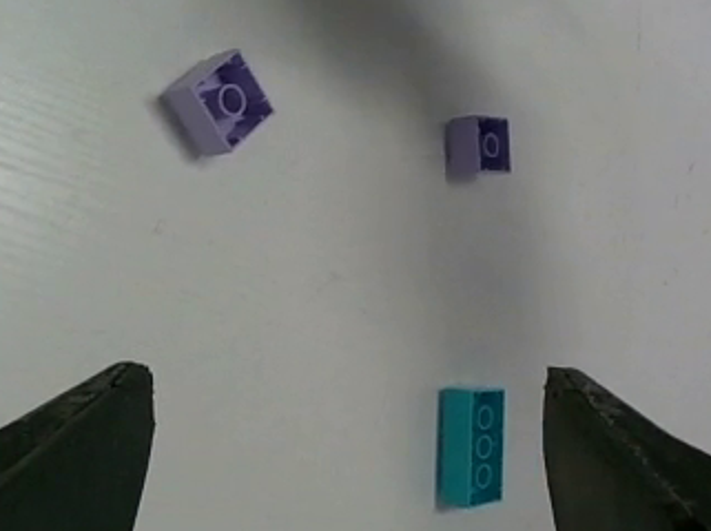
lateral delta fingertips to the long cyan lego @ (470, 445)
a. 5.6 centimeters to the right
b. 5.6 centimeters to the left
a.
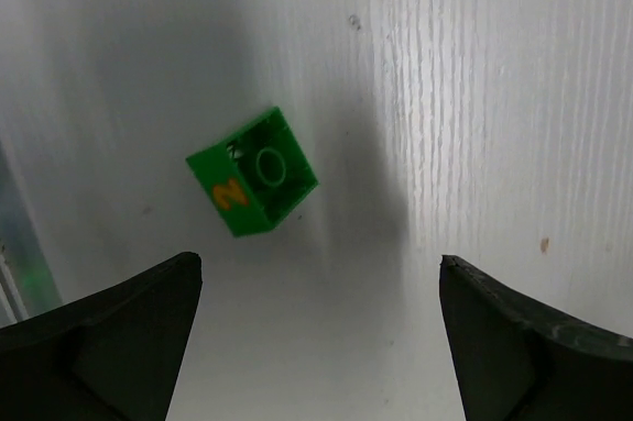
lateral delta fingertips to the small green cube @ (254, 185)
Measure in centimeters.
2.0 centimeters to the left
